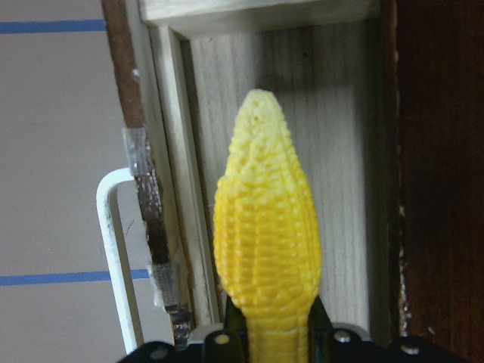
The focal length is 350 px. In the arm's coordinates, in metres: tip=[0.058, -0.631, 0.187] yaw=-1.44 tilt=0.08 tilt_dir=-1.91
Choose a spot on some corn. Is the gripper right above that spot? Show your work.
Corn: at (266, 237)
Where the gripper would land: (271, 308)
Error right in the picture ≈ -0.004 m
Error up in the picture ≈ 0.040 m
Picture right, in the arm's axes = (cos(yaw), sin(yaw)) = (cos(-1.44), sin(-1.44)) = (0.130, -0.991)
Picture up, in the arm's axes = (-sin(yaw), cos(yaw)) = (0.991, 0.130)
Move = error right × picture right + error up × picture up = -0.004 × (0.130, -0.991) + 0.040 × (0.991, 0.130) = (0.039, 0.009) m
Target = tip + move = (0.058, -0.631) + (0.039, 0.009) = (0.097, -0.622) m
Length of the move = √(0.039² + 0.009²) = 0.040 m
Lined up (within 0.02 m)? 0.040 ≥ 0.02, so no
